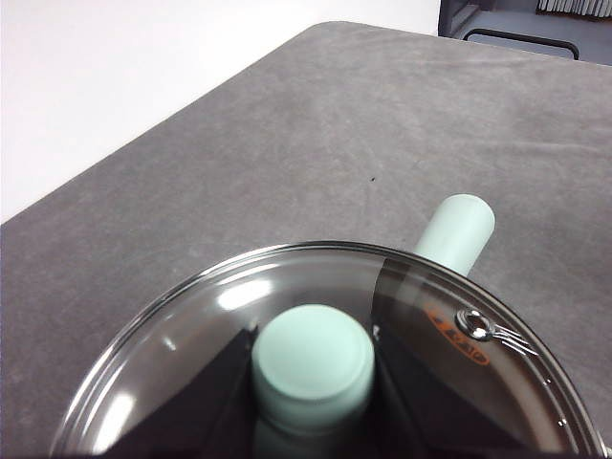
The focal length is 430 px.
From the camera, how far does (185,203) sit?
43.2 centimetres

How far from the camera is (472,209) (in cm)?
23.1

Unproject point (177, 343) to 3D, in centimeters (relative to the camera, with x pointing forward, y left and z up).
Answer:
(16.5, 5.1, -4.3)

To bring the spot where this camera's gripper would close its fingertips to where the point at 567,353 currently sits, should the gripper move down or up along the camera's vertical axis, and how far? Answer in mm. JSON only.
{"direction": "down", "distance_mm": 55}

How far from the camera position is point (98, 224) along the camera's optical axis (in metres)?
0.417

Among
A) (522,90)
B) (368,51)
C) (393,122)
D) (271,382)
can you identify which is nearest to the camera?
(271,382)

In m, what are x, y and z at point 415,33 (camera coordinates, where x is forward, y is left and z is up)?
(0.689, -0.161, 0.310)

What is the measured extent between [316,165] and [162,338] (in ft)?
1.070

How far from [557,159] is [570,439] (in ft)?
1.270

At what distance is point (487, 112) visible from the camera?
52.1cm

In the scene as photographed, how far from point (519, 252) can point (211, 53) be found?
0.448 m

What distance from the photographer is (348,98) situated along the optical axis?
560 millimetres

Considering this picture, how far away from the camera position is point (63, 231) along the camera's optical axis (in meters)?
0.412

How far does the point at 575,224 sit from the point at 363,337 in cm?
35.4

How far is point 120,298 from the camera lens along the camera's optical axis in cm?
35.2

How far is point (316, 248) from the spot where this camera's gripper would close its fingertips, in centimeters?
7.1

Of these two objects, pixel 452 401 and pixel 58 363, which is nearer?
pixel 452 401

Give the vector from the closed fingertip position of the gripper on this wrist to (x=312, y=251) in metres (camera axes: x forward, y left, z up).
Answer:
(0.067, 0.001, 0.020)

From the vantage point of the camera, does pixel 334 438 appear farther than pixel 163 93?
No

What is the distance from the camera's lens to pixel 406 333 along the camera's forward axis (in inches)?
6.85

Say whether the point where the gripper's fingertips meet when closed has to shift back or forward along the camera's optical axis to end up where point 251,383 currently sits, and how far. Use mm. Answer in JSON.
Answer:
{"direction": "back", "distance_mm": 23}

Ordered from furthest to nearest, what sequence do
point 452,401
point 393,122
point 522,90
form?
point 522,90, point 393,122, point 452,401

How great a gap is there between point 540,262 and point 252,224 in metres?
0.250

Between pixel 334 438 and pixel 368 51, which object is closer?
pixel 334 438

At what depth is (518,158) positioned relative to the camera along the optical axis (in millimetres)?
456

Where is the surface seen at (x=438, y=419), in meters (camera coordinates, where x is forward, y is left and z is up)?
(0.074, -0.021, -0.032)

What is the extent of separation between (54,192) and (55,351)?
0.203 metres
